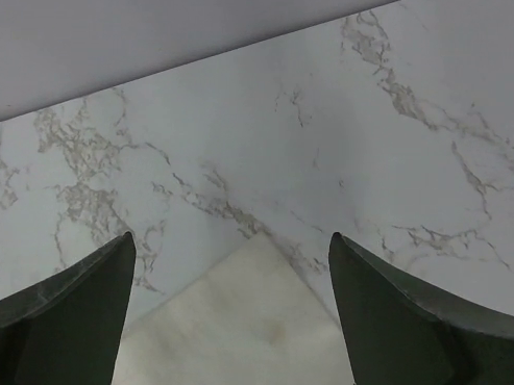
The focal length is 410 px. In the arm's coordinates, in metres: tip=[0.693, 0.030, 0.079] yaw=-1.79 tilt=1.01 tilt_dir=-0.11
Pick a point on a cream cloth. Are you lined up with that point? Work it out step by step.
Cream cloth: at (241, 358)
Spot straight below the gripper: (249, 247)
Error right in the picture ≈ -0.005 m
Error up in the picture ≈ -0.052 m
Picture right, in the arm's axes = (cos(yaw), sin(yaw)) = (cos(-1.79), sin(-1.79)) = (-0.217, -0.976)
Picture up, in the arm's axes = (-sin(yaw), cos(yaw)) = (0.976, -0.217)
Move = error right · picture right + error up · picture up = -0.005 · (-0.217, -0.976) + (-0.052) · (0.976, -0.217) = (-0.050, 0.016) m
Target = tip + move = (0.693, 0.030) + (-0.050, 0.016) = (0.643, 0.046) m
Distance to move = √((-0.050)² + 0.016²) = 0.052 m
Lined up (within 0.02 m)? 0.052 ≥ 0.02, so no
